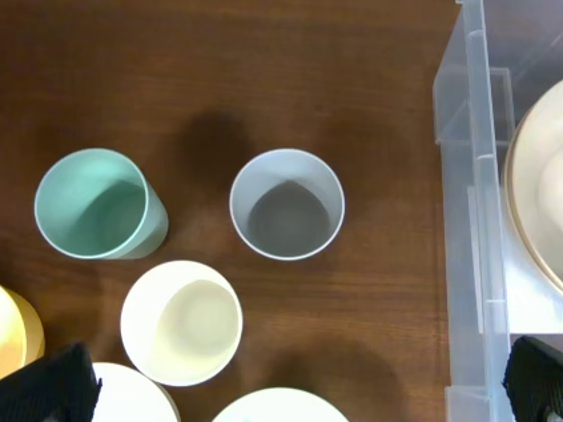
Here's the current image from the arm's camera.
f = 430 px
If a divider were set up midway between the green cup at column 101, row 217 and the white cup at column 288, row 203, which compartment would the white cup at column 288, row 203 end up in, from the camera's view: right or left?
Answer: right
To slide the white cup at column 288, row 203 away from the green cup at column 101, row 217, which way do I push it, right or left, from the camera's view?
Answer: right
